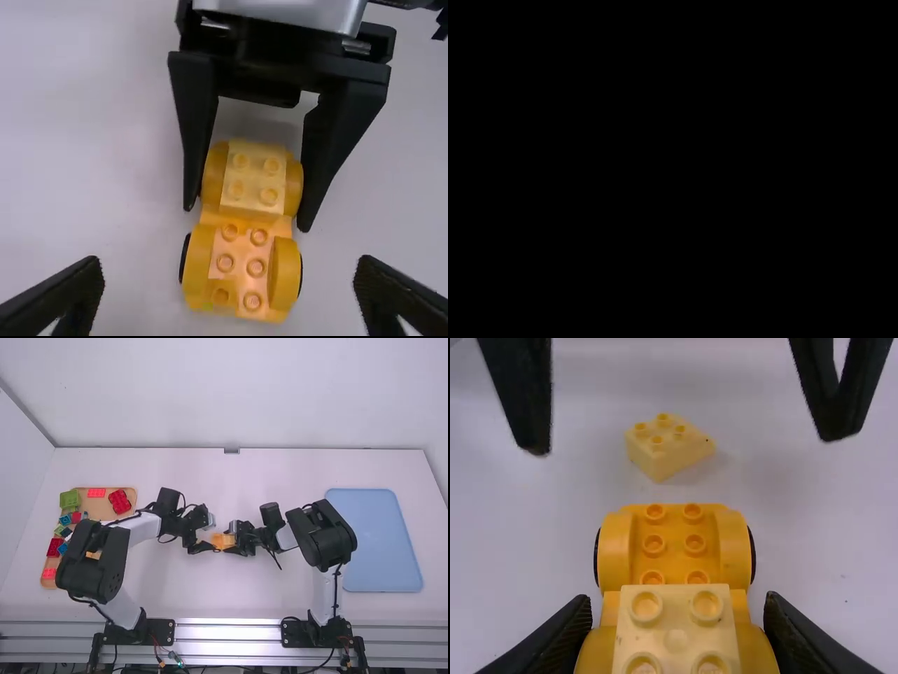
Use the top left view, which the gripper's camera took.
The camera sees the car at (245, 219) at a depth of 146mm.
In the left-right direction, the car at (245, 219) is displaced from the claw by 8mm right.
